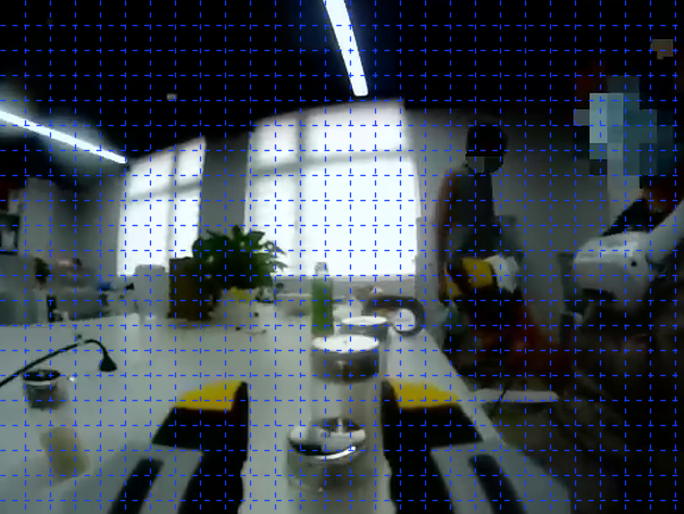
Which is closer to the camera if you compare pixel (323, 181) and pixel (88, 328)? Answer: pixel (88, 328)
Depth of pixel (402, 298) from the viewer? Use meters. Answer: 0.78
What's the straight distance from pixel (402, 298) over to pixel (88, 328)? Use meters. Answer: 1.00
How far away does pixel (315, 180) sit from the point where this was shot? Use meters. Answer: 2.75
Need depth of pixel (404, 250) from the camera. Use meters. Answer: 2.55
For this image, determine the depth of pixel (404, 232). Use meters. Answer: 2.56
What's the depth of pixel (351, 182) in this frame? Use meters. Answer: 2.68
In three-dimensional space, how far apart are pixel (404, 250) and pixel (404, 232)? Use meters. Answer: 0.16
